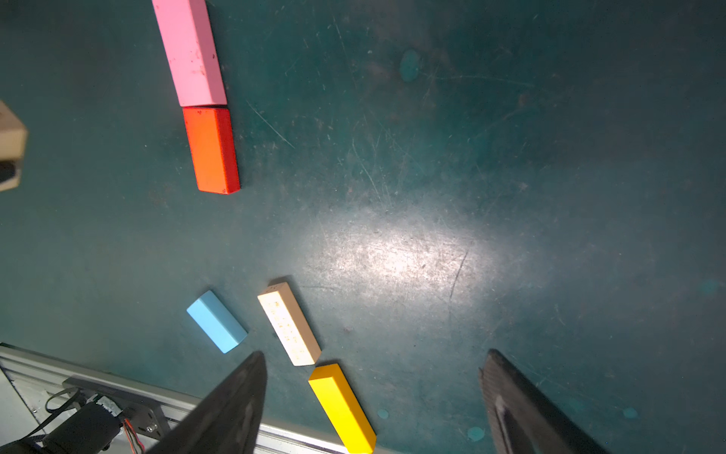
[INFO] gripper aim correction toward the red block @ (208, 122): Left by 12 centimetres; up by 7 centimetres
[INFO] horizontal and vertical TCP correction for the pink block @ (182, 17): Left by 12 centimetres; up by 13 centimetres
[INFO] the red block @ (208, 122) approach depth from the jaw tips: 13 centimetres
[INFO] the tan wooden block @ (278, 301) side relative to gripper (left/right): Left
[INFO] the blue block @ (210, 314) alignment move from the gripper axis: Left by 16 centimetres; down by 10 centimetres
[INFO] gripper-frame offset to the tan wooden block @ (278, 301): Left by 8 centimetres; down by 7 centimetres; forward by 11 centimetres
